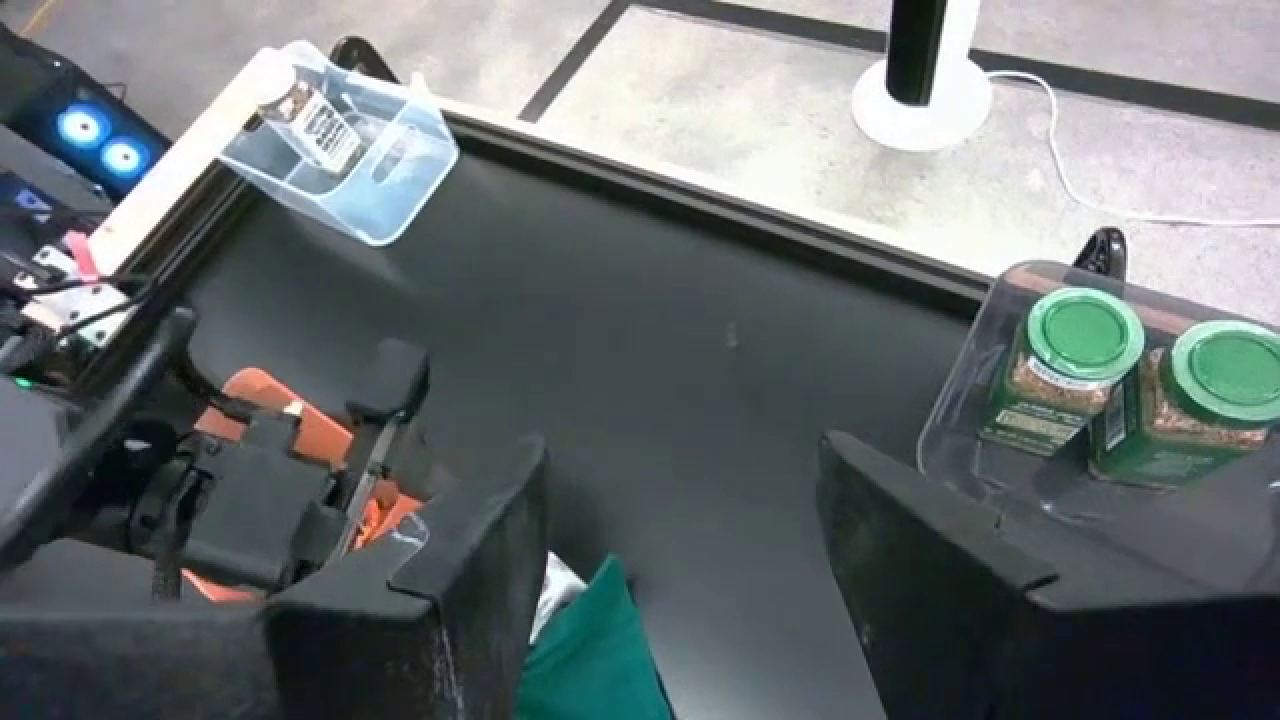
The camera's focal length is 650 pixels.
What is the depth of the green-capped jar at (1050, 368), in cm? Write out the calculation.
Actual span ~ 4.7 cm
Opposite edges: (1013, 342), (1104, 406)
Apparent span = sqrt((1104 - 1013)**2 + (406 - 342)**2) = 111 px
Distance = focal length * actual span / apparent span = 650 * 4.7 / 111 = 27.5 cm
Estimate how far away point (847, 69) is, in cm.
162.4
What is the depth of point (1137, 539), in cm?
33.6
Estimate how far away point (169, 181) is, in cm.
70.6
